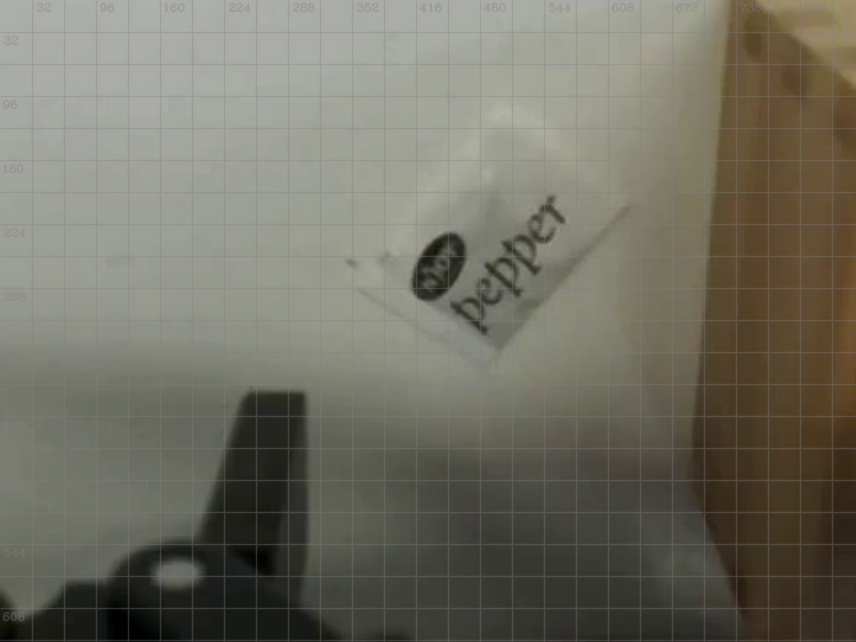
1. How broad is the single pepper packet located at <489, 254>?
Roughly 3.8 cm.
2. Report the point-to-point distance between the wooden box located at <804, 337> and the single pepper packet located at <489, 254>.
Roughly 6.1 cm.
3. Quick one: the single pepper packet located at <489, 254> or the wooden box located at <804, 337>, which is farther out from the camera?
The single pepper packet.
